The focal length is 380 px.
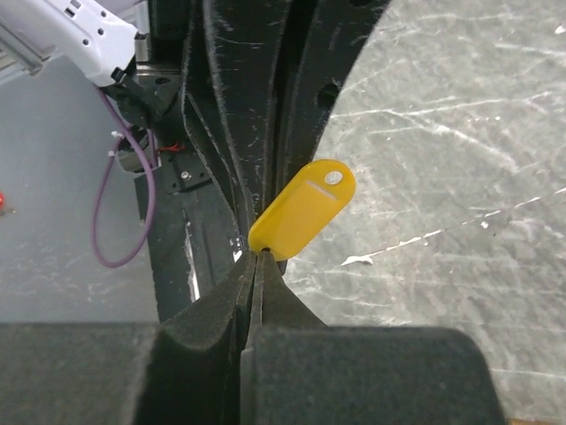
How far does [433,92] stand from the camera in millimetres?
465

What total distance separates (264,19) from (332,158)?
37.9 centimetres

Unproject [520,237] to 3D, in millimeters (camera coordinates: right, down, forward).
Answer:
(237, 25, 388)

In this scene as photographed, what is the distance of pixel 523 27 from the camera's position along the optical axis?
46.5 centimetres

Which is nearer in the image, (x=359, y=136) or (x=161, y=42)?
(x=161, y=42)

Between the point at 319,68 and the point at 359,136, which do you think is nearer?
the point at 319,68

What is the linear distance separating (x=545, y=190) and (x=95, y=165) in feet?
1.874

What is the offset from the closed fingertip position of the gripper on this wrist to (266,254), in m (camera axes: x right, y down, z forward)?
(0.004, -0.003, -0.014)

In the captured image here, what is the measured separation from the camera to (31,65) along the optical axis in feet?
2.171

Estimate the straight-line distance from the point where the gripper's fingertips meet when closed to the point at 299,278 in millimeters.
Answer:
287

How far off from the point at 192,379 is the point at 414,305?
380 mm

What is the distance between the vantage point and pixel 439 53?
481mm

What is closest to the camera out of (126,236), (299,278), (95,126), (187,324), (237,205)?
(187,324)

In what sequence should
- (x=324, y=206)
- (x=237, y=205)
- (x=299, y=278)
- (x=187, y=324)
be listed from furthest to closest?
(x=299, y=278), (x=237, y=205), (x=324, y=206), (x=187, y=324)

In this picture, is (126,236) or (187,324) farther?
(126,236)

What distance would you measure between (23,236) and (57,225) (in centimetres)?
6.0

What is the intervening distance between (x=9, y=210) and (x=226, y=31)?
627 millimetres

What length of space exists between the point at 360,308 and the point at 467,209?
15.4 cm

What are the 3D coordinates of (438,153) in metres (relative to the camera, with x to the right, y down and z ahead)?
(0.175, -0.067, 0.438)

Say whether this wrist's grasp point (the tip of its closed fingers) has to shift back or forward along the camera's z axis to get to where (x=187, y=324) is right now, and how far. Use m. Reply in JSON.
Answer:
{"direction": "back", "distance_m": 0.072}

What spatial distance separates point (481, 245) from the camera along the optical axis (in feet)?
1.294

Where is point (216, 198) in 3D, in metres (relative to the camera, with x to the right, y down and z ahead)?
(-0.086, -0.017, 0.488)

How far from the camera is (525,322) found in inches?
14.25

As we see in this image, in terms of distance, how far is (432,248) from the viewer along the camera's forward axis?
0.405 m

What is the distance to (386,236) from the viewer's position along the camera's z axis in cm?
42.1

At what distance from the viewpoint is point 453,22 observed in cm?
49.1

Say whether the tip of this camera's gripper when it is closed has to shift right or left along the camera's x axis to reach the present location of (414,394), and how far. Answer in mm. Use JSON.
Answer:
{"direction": "right", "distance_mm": 20}
